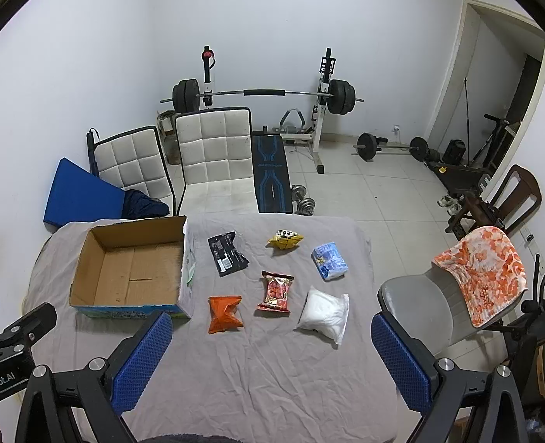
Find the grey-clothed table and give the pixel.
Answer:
(273,372)

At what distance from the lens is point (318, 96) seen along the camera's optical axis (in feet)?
6.31

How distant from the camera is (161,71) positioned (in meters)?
1.71

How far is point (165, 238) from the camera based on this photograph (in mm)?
671

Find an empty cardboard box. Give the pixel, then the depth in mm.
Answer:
(130, 267), 624 mm

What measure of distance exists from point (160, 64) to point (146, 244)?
6.277 feet

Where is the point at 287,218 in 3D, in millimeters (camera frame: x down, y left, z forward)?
(-11, -49, 774)

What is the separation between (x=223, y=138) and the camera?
1210 millimetres

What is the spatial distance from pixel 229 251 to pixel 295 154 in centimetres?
189.7

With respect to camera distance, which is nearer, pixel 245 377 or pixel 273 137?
pixel 245 377

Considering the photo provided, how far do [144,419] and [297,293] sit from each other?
51.8 cm

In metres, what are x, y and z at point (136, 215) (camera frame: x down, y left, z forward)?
(-0.045, 0.701, 1.097)

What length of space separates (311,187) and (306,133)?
29.03 inches

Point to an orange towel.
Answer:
(481, 267)

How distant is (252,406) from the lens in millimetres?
408

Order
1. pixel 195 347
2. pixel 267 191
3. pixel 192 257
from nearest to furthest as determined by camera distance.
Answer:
pixel 195 347
pixel 192 257
pixel 267 191

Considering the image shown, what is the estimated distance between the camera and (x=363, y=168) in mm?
2290

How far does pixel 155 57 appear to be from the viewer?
1.57 metres

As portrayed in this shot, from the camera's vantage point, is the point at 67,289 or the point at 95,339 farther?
the point at 67,289

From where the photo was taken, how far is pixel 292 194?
182.5 centimetres
